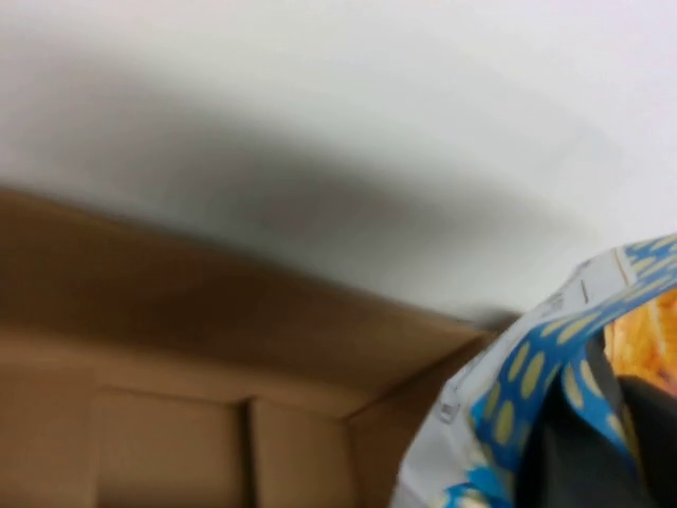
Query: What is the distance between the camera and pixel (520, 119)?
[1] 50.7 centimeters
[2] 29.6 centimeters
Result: [2] 29.6 centimeters
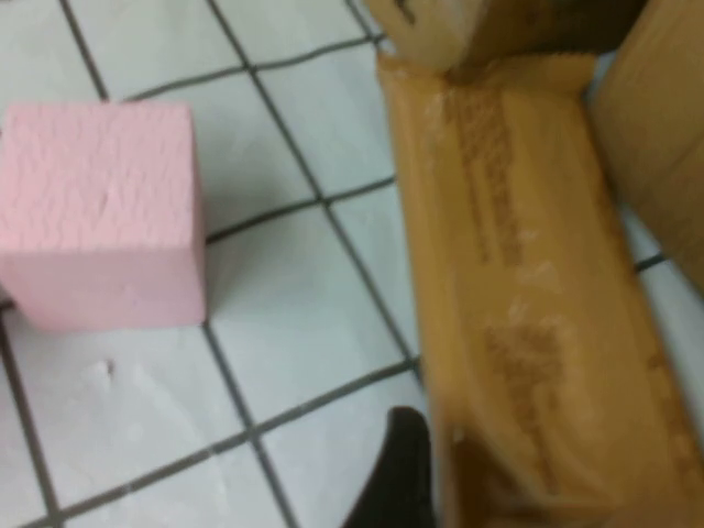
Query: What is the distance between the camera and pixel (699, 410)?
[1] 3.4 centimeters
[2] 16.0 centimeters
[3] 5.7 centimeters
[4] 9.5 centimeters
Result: [2] 16.0 centimeters
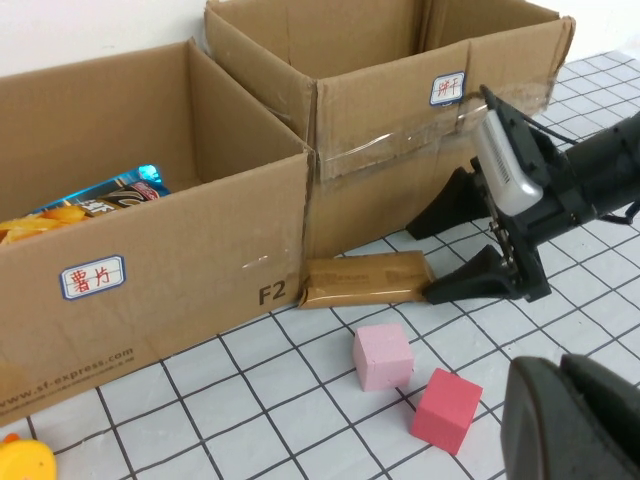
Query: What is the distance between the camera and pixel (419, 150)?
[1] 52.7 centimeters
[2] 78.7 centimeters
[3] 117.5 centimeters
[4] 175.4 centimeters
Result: [1] 52.7 centimeters
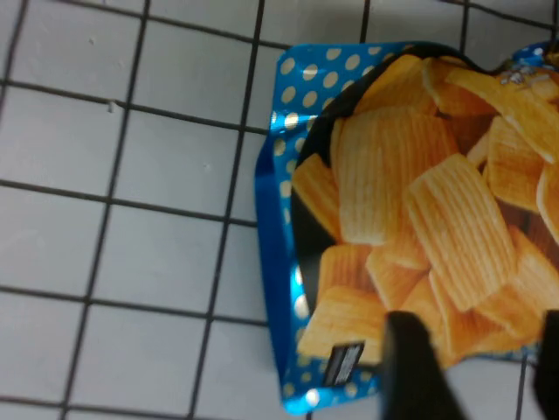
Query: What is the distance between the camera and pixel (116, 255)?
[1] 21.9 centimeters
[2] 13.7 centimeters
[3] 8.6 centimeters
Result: [1] 21.9 centimeters
